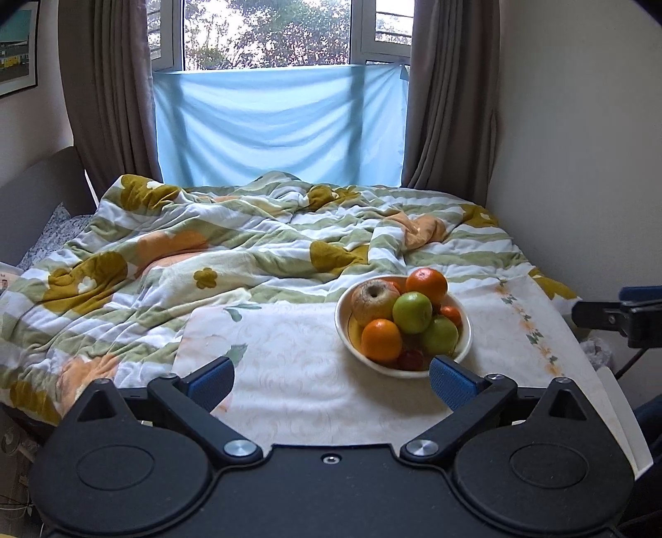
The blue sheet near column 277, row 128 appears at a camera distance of 137cm.
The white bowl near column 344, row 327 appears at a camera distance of 42cm.
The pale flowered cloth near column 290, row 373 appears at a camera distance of 38cm.
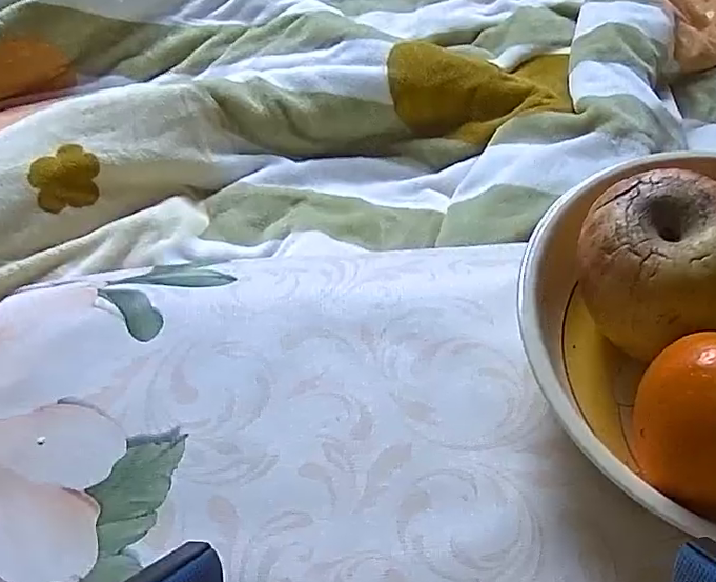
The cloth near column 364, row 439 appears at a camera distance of 28cm.
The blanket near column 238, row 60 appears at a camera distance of 75cm.
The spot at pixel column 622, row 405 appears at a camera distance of 27cm.
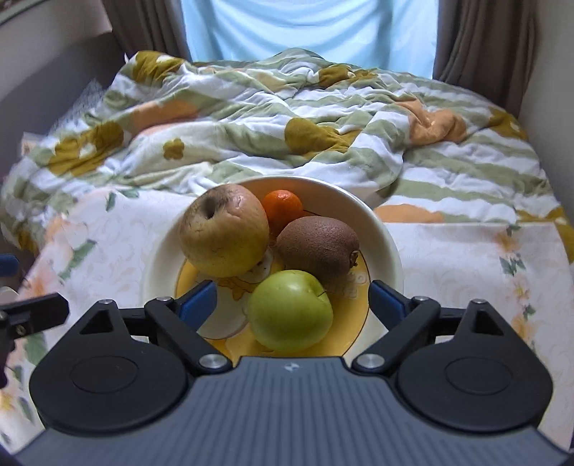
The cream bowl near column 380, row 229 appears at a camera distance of 20cm.
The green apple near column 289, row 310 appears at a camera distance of 14cm.
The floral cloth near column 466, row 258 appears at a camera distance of 21cm.
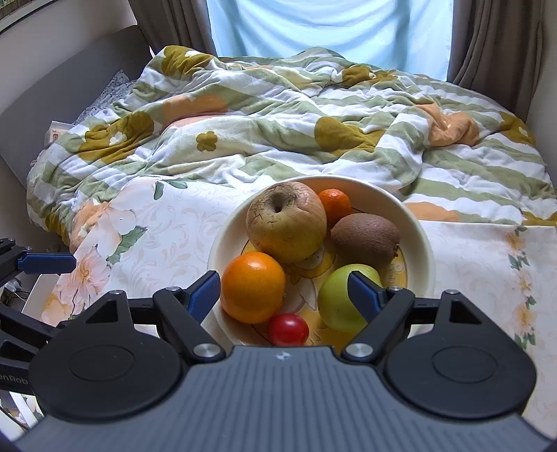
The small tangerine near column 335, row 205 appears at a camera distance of 24cm.
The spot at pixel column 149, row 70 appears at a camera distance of 87cm.
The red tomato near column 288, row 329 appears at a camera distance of 18cm.
